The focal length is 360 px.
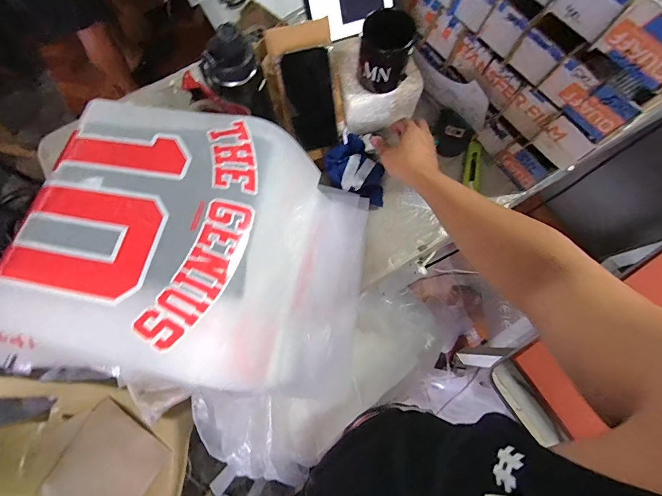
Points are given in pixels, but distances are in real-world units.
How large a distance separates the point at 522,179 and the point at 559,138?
0.330 feet

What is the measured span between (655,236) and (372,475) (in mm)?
1347

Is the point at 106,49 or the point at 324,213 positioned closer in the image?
the point at 324,213

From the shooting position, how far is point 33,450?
33.31 inches

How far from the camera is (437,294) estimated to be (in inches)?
56.18

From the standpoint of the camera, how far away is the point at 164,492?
853 mm

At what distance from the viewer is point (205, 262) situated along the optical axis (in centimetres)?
38.0

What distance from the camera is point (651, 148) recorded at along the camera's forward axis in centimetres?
100.2

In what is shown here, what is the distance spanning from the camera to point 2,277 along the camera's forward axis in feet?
1.229

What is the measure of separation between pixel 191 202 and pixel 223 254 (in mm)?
75

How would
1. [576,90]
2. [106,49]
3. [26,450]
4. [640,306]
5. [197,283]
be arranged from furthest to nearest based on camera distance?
1. [106,49]
2. [26,450]
3. [576,90]
4. [197,283]
5. [640,306]

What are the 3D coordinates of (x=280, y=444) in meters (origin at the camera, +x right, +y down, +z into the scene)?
(-0.107, 0.410, 0.760)

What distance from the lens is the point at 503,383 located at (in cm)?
49.1

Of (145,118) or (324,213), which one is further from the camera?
(324,213)

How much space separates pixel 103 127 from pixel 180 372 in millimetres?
341

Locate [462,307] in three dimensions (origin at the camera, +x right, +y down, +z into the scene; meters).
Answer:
(0.496, 0.222, 1.402)

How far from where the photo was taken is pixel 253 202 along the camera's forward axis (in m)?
0.421

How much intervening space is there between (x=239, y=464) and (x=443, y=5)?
0.908m

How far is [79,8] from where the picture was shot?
137.1cm

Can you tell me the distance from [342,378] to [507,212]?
1.277 ft

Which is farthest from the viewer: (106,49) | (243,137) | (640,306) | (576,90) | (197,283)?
(106,49)

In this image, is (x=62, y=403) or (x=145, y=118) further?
(x=62, y=403)

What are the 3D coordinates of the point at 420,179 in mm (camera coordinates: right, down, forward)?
(125, -99, 516)
